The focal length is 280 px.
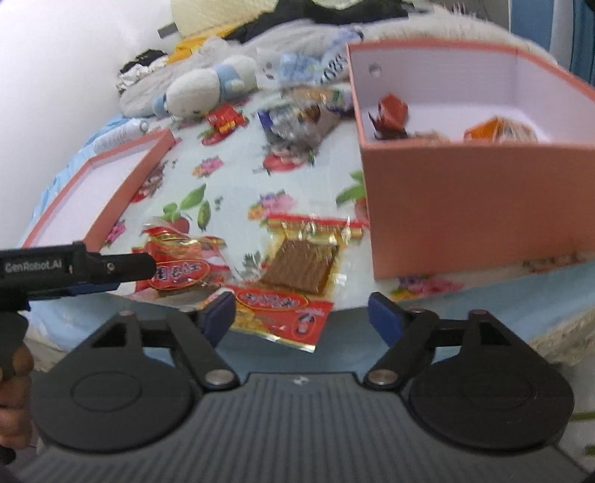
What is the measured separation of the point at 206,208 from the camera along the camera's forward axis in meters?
0.332

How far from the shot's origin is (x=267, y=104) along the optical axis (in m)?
0.510

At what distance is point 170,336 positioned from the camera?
0.080 m

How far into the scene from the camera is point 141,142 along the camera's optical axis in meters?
0.523

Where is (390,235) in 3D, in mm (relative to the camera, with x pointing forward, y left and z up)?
(170, -59, 3)

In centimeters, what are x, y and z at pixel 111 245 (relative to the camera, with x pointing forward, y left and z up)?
(33.5, 26.7, -0.8)

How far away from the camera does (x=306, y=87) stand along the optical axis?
52.3cm

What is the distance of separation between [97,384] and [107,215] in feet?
1.308

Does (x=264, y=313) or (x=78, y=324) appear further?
(x=78, y=324)

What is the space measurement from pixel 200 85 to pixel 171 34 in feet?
5.947

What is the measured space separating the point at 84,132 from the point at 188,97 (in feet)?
4.533

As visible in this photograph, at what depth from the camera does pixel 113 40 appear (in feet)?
4.330

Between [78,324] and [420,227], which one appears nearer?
[420,227]

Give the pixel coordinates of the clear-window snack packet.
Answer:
(294, 276)

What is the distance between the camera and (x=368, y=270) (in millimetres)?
220

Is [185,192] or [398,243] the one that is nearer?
[398,243]

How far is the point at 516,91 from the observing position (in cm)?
31.4

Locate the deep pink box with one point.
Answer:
(466, 194)
